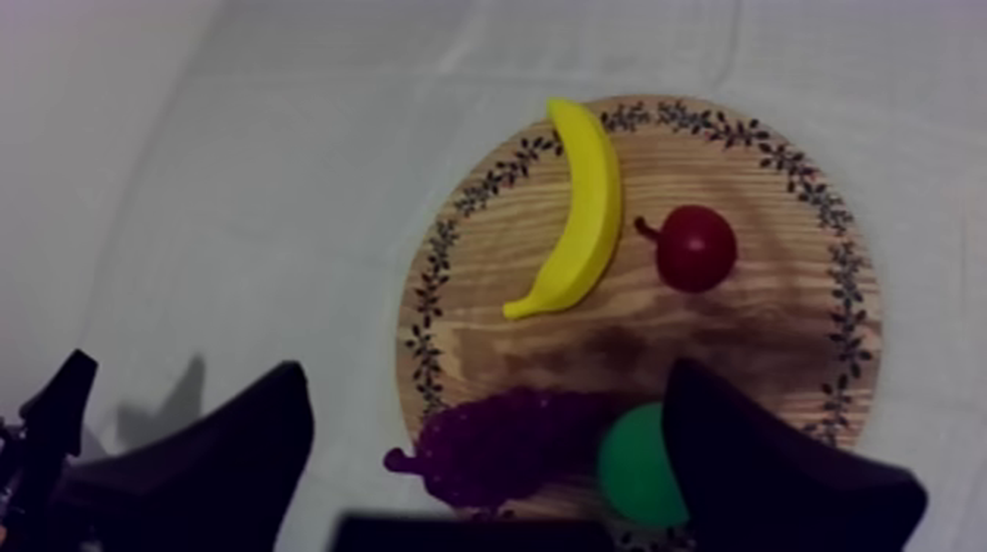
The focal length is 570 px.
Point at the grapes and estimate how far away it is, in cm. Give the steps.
Location: (507, 442)
Edges: (419, 474), (617, 411)
Size in pixels = sqrt((617 - 419)^2 + (474 - 411)^2) = 208 px
Physical size ≈ 12.2 cm
Distance = focal length * physical size / size in pixels = 570 * 12.2 / 208 = 33.4 cm
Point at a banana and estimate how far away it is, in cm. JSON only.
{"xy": [576, 207], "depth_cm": 33.7}
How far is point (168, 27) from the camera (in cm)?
64.0
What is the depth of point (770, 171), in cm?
32.1
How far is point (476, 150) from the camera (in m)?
0.42
